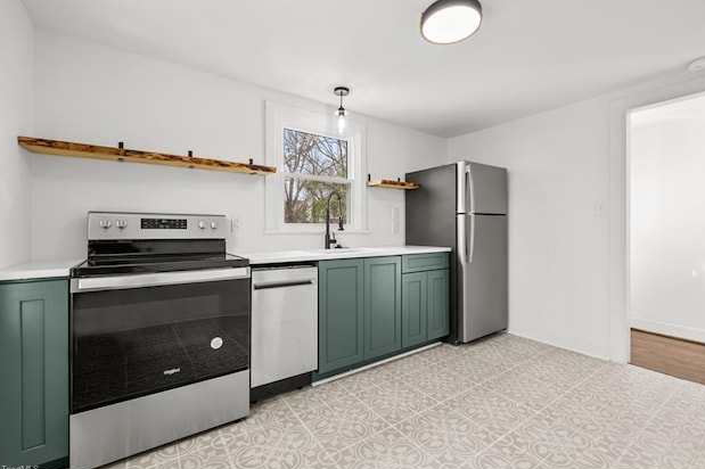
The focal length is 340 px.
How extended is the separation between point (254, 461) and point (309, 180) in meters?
2.29

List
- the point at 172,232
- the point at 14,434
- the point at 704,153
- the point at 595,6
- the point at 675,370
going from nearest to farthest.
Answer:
the point at 14,434, the point at 595,6, the point at 172,232, the point at 675,370, the point at 704,153

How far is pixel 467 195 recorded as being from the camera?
3306mm

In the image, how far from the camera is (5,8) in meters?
1.63

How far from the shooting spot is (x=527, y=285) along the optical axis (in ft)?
11.8

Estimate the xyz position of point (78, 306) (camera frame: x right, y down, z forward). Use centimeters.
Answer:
(-129, 34, 160)

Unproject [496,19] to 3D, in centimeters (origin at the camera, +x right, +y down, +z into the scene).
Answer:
(83, -124, 193)

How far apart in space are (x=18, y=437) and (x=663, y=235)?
18.2 ft

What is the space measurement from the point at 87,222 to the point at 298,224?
1545mm

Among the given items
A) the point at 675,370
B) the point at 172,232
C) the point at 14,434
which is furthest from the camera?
the point at 675,370

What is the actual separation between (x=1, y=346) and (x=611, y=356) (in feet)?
13.6

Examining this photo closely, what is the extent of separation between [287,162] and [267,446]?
7.30 ft

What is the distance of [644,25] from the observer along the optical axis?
1.97 metres

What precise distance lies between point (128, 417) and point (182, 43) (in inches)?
87.8

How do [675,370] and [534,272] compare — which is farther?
[534,272]

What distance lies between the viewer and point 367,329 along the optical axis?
2756 mm

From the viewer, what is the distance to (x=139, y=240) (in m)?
2.21

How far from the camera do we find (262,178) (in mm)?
2864

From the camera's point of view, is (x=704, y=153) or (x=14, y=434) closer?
(x=14, y=434)

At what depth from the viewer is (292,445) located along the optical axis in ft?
5.92

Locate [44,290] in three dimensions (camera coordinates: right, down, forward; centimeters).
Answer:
(-141, 26, 155)

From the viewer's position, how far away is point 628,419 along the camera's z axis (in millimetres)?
2025
